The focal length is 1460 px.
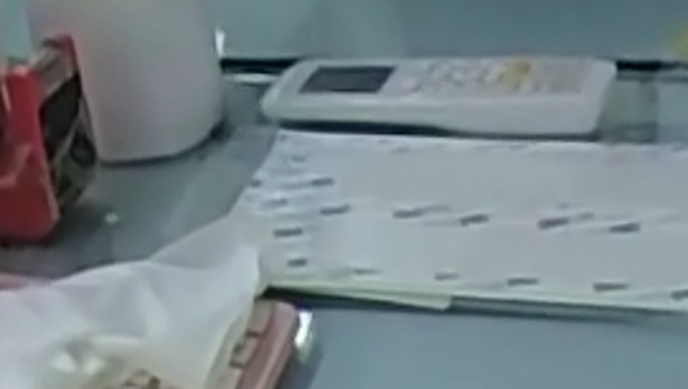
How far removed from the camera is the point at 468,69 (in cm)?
67.2

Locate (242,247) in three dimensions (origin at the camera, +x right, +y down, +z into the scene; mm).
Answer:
(-40, 21, 571)

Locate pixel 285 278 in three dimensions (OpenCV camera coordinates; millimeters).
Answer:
(-23, 32, 567)

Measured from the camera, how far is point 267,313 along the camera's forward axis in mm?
532

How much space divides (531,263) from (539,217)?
0.133 feet

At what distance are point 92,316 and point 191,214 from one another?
15.5 centimetres

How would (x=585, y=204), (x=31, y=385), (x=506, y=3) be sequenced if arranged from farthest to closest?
(x=506, y=3), (x=585, y=204), (x=31, y=385)

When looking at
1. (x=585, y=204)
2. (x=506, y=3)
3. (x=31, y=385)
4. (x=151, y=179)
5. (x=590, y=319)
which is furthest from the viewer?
(x=506, y=3)

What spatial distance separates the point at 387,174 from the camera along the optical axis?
645 mm

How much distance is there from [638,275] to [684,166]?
9.6cm

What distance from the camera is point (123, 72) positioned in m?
0.686

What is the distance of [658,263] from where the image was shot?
554 millimetres

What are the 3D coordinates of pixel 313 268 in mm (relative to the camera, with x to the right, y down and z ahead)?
(-12, 29, 574)

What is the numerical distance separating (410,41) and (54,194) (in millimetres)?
469

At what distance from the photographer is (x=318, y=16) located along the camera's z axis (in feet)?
3.396

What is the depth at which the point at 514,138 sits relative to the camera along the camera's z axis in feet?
2.129

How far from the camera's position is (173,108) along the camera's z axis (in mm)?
709

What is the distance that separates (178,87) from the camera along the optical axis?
0.705m

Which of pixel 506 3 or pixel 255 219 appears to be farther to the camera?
pixel 506 3

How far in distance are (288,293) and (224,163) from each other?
0.125 metres

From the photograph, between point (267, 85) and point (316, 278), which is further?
point (267, 85)

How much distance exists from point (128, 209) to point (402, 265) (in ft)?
0.496
